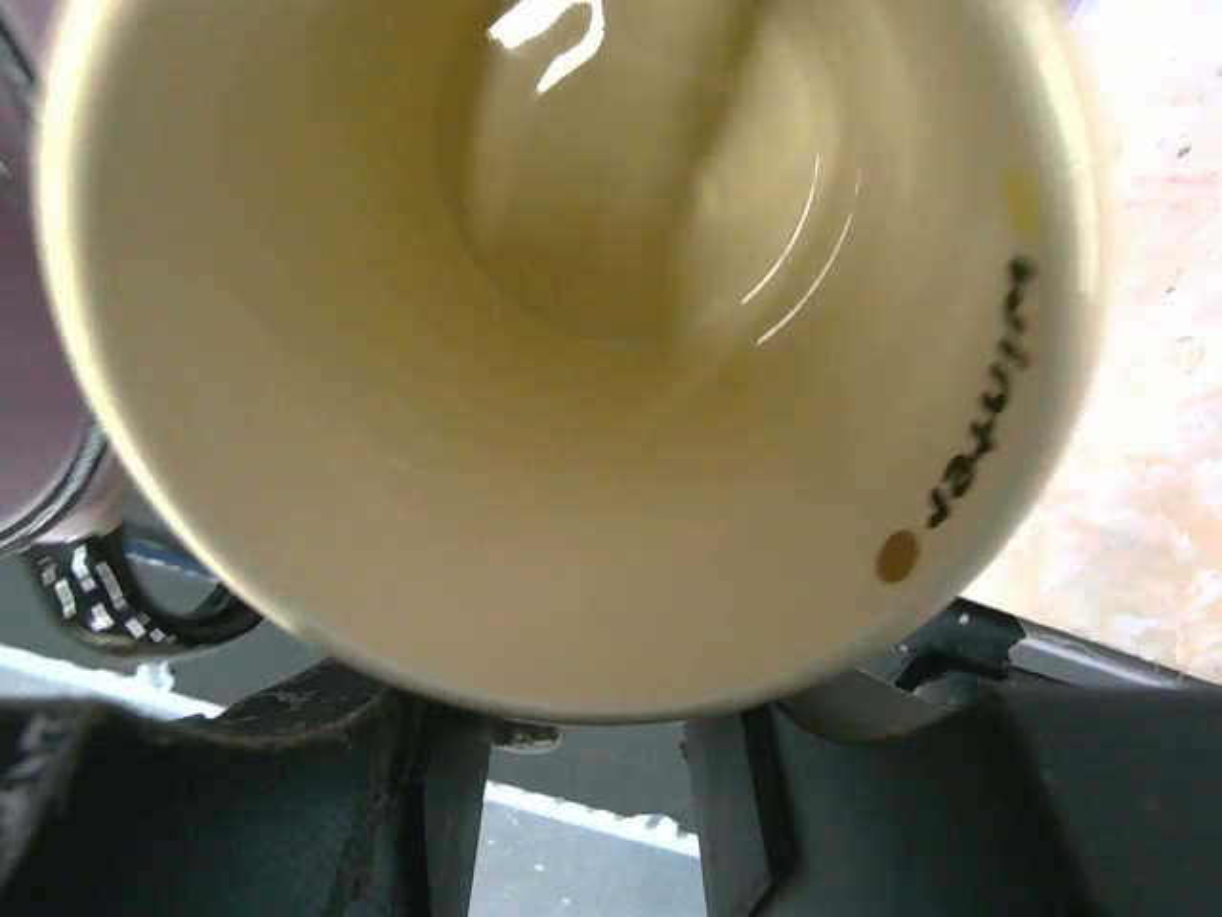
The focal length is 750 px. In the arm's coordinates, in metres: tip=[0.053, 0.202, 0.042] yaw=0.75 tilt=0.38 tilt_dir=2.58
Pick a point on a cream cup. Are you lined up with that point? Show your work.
Cream cup: pixel (575, 287)
Going straight down, the gripper lands at: (607, 486)
Gap right in the image ≈ -0.004 m
Gap up in the image ≈ 0.053 m
Image right, in the arm's axes = (cos(yaw), sin(yaw)) = (cos(0.75), sin(0.75)) = (0.732, 0.682)
Image up, in the arm's axes = (-sin(yaw), cos(yaw)) = (-0.682, 0.732)
Move = gap right × image right + gap up × image up = -0.004 × (0.732, 0.682) + 0.053 × (-0.682, 0.732) = (-0.039, 0.036) m
New position = tip + move = (0.053, 0.202) + (-0.039, 0.036) = (0.014, 0.238) m
Length of the move = √((-0.039)² + 0.036²) = 0.053 m
Lined up (within 0.02 m)? 0.053 ≥ 0.02, so no
